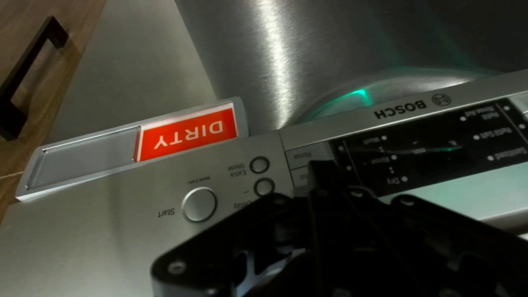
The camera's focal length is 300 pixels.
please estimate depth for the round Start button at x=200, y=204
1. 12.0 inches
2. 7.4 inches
2. 7.4 inches
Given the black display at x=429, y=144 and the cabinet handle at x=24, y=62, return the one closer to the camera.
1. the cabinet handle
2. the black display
2. the black display
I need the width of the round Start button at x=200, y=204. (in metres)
0.022 metres.
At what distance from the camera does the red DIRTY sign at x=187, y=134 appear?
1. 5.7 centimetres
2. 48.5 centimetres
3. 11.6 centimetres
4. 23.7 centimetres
4. 23.7 centimetres
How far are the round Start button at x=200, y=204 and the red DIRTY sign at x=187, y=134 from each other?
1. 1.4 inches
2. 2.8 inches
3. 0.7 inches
2. 2.8 inches
